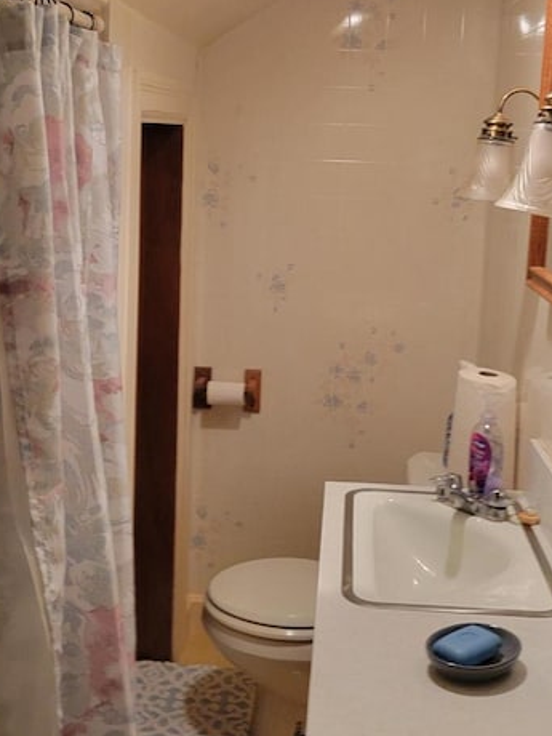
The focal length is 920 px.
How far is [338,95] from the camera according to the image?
2612 millimetres

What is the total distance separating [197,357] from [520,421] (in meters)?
1.07

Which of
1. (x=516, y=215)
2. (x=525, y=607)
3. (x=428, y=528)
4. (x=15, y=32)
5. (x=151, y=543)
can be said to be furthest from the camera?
(x=151, y=543)

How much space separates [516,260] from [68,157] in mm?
1304

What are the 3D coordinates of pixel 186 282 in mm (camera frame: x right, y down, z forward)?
(-258, -248, 2620)

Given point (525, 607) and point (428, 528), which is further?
point (428, 528)

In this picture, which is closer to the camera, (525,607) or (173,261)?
(525,607)

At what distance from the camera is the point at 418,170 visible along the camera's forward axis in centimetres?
264

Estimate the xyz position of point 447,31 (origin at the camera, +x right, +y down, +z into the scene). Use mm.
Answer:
(486, -958, 2556)

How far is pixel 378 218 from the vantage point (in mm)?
2679

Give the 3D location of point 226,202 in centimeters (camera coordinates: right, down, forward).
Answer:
(-15, -50, 270)

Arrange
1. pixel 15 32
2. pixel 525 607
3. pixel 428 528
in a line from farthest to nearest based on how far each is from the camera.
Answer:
pixel 428 528
pixel 525 607
pixel 15 32

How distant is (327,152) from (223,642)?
1375mm

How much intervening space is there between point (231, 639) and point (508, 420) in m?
0.84

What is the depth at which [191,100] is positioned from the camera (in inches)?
99.3

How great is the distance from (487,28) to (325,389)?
115cm

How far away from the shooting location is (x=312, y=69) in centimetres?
260

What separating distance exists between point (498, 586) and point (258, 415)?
1263 millimetres

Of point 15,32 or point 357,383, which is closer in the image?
point 15,32

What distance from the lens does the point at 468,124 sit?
2.61 metres

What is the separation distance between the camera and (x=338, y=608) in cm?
148

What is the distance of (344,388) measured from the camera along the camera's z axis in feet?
9.14

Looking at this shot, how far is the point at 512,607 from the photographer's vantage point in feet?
5.06
